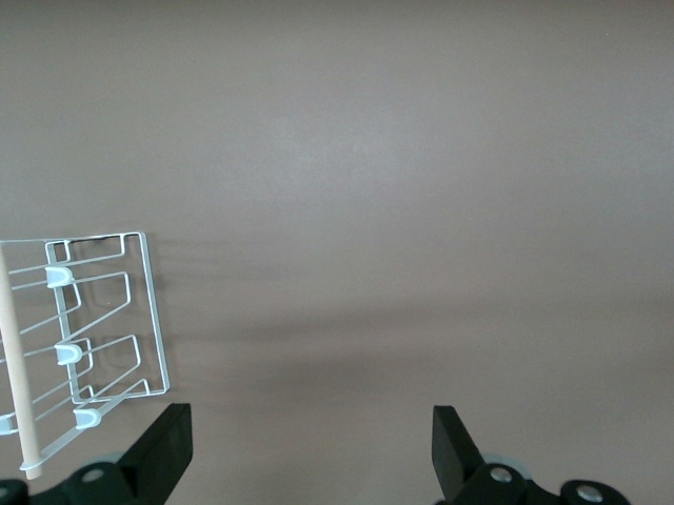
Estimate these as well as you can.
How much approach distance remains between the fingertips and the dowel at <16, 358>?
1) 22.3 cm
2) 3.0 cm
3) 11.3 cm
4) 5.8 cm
1) 22.3 cm
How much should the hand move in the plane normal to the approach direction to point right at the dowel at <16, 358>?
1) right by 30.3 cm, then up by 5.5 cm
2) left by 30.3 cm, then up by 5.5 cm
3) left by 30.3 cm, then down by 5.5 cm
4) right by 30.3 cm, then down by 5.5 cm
3) left by 30.3 cm, then down by 5.5 cm
